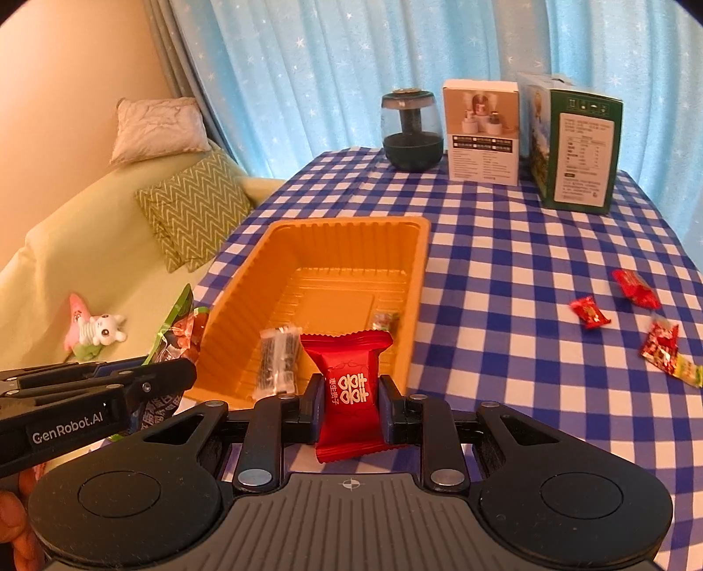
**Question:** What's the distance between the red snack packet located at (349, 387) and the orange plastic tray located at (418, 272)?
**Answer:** 20.4 centimeters or so.

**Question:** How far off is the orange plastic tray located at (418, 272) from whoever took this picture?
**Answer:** Maybe 31.5 centimeters.

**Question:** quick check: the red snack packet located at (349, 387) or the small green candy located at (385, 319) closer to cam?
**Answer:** The red snack packet is closer to the camera.

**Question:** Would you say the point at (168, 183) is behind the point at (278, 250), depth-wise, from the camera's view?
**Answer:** Yes

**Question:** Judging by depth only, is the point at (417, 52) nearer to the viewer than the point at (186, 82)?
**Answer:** Yes

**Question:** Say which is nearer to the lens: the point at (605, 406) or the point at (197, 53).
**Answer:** The point at (605, 406) is nearer.

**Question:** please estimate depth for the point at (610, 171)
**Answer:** Maybe 36.4 centimeters.

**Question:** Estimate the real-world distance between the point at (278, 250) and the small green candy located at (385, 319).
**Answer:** About 18.1 centimeters.

